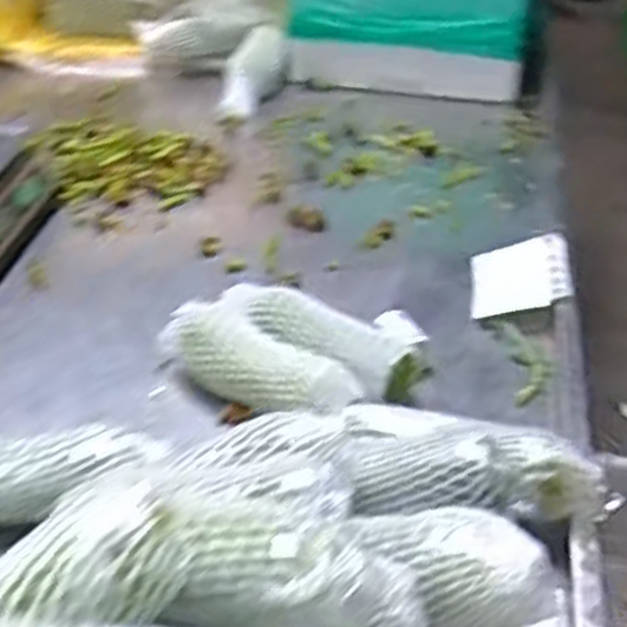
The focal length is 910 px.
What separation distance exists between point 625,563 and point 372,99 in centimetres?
90.2

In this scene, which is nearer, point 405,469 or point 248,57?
point 405,469

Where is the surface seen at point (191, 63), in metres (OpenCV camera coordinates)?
(-0.212, -0.436, 1.555)

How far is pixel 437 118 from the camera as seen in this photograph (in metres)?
1.463

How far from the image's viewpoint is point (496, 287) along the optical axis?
103.2cm

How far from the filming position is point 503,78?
4.899ft

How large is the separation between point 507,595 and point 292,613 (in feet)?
0.485

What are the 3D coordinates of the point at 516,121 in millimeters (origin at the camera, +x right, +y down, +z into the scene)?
(325, -308, 1437)

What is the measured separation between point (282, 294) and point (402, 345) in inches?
5.34

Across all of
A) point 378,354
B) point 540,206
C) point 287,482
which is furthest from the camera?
point 540,206

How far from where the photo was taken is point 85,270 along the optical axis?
3.512 ft

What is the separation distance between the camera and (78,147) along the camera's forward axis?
4.301 ft

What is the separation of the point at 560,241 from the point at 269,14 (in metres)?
0.758

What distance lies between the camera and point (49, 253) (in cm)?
110.1

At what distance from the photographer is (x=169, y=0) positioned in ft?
5.632

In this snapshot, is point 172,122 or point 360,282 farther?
point 172,122

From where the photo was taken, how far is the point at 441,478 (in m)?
0.679

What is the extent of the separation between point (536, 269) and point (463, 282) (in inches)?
3.32

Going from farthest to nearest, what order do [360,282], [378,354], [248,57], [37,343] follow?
1. [248,57]
2. [360,282]
3. [37,343]
4. [378,354]

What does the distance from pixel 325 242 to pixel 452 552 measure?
0.625 meters

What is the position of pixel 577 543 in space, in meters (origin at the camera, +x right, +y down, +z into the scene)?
(0.204, 0.177, 0.710)

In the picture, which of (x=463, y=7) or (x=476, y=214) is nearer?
(x=476, y=214)

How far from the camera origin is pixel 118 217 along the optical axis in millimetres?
1163
